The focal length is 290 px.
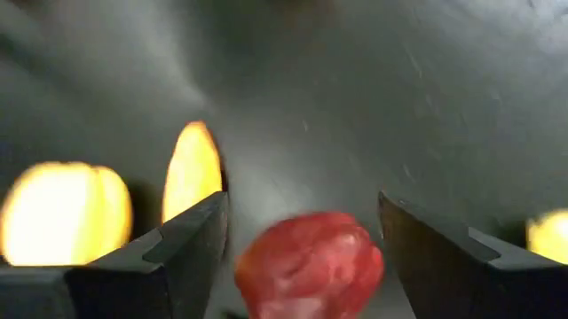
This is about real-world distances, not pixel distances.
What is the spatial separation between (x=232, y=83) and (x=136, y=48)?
136 mm

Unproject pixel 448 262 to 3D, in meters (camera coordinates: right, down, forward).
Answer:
(0.040, 0.025, 0.069)

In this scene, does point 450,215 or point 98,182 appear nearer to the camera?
point 450,215

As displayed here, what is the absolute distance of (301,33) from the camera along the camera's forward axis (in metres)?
0.285

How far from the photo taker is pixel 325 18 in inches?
11.15

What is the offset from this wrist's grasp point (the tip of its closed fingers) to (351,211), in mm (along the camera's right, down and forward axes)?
(44, 24, 119)

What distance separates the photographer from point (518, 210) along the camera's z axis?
202mm

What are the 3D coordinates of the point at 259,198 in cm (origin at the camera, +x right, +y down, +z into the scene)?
(-1.9, 3.5, 24.8)

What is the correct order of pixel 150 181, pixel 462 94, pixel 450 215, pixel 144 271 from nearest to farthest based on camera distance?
pixel 144 271 < pixel 450 215 < pixel 462 94 < pixel 150 181

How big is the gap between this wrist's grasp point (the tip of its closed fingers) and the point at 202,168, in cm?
14.1

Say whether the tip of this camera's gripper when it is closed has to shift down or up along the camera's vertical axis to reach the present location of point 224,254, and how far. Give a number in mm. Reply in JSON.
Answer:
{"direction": "down", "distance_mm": 62}

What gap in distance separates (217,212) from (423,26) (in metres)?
0.260

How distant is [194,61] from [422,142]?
0.769 feet

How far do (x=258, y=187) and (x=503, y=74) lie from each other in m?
0.219

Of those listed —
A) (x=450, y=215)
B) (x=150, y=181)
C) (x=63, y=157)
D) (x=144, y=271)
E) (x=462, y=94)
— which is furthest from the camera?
(x=63, y=157)

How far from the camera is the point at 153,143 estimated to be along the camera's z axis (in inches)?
11.36

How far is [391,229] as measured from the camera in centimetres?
9.6

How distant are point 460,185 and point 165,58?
0.307 meters

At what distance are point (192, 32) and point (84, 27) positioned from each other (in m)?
0.158

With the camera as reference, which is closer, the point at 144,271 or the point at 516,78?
the point at 144,271

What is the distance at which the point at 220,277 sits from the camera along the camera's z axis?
9.32 inches

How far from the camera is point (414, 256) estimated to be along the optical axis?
8.4 centimetres

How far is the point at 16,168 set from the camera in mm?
323

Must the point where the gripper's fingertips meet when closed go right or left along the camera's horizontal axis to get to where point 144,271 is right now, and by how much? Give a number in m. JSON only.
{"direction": "left", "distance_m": 0.036}

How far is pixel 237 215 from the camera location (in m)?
0.248

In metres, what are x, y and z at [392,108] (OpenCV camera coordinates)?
(0.093, -0.041, 0.243)

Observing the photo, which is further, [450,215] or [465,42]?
[465,42]
